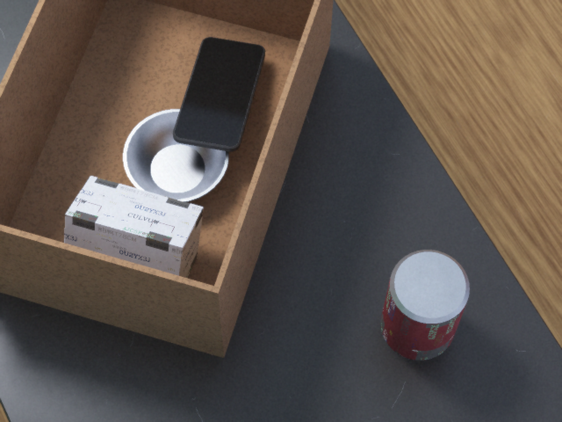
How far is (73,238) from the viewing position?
4.110ft

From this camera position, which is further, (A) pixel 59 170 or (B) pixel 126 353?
(A) pixel 59 170

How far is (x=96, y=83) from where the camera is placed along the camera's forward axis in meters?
1.403

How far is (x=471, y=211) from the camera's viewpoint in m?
1.345

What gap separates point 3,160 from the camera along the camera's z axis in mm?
1255

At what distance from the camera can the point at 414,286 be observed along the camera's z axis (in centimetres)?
118.9

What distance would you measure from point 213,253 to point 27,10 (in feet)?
1.206

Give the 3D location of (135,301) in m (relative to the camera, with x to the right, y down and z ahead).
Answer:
(-0.135, 0.085, 1.203)

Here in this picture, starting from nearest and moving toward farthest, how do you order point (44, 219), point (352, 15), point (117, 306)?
point (117, 306) → point (44, 219) → point (352, 15)

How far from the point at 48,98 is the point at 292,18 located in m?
0.275

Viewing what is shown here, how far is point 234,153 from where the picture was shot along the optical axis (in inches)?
53.85

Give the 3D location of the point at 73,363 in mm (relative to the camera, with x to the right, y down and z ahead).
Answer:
(-204, 150, 1268)

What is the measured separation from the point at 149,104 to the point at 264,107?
0.124 m

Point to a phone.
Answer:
[219, 94]

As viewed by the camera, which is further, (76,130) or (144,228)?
(76,130)

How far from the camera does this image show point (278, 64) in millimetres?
1416

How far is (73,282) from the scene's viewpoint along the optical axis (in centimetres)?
120.7

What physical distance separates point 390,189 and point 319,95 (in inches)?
5.33

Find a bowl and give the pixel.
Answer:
[170, 160]
